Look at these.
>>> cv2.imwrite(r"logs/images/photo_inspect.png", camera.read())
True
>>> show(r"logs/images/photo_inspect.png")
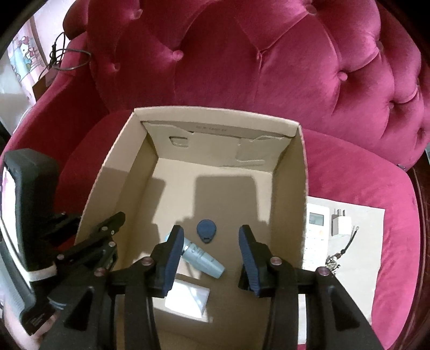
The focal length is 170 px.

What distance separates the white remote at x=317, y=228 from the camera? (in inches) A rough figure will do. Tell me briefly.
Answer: 8 inches or so.
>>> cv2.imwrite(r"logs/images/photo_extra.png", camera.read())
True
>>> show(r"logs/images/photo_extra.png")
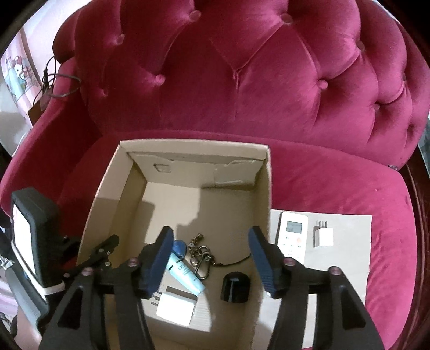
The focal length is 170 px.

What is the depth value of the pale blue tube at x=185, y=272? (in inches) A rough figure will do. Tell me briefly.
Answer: Somewhere near 8 inches.
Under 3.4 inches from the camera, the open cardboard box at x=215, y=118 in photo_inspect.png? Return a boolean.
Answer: false
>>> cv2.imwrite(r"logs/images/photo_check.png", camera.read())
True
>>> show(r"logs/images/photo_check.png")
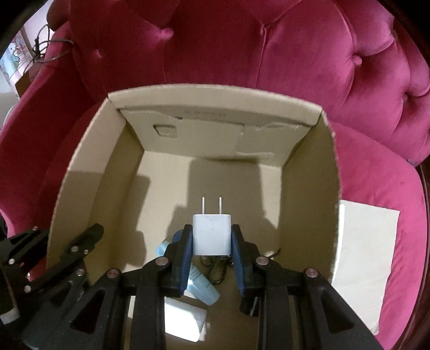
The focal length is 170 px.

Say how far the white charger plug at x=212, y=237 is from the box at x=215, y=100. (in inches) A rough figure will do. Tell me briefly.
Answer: About 4 inches.
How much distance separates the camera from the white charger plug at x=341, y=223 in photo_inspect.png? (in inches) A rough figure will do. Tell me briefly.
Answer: I'd estimate 8 inches.
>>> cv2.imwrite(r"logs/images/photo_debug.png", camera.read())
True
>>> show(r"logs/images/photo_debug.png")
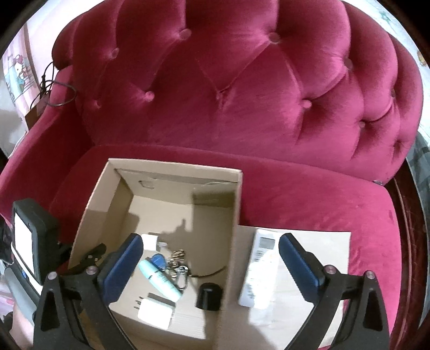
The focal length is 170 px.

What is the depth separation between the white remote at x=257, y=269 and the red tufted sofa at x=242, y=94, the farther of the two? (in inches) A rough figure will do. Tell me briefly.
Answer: 2 inches farther.
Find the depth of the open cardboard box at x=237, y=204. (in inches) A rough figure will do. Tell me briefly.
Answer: Roughly 7 inches.
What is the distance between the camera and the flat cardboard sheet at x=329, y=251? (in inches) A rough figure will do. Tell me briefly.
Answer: Maybe 10 inches.
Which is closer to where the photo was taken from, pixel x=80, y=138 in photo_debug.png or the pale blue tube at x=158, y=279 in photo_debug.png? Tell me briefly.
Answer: The pale blue tube at x=158, y=279 in photo_debug.png, it seems.
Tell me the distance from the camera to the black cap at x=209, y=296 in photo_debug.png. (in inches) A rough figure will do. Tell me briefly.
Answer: I'd estimate 8 inches.
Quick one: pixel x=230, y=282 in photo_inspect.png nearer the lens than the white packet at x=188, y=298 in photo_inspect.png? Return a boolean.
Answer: false
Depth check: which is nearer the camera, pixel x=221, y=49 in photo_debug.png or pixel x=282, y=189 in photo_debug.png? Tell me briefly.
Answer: Pixel x=221, y=49 in photo_debug.png.
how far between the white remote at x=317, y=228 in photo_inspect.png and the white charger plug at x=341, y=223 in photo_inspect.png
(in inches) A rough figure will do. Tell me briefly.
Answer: Somewhere around 2 inches.
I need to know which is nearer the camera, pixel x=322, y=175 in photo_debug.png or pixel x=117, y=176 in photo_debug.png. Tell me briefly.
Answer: The nearer one is pixel x=117, y=176 in photo_debug.png.
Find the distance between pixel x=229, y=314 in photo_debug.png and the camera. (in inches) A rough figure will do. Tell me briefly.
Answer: Depth: 8 inches.
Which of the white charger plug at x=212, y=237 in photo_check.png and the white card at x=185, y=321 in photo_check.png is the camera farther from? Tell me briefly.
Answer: The white card sits farther back.
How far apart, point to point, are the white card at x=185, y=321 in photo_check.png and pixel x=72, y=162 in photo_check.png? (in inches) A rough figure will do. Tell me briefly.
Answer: Just about 8 inches.
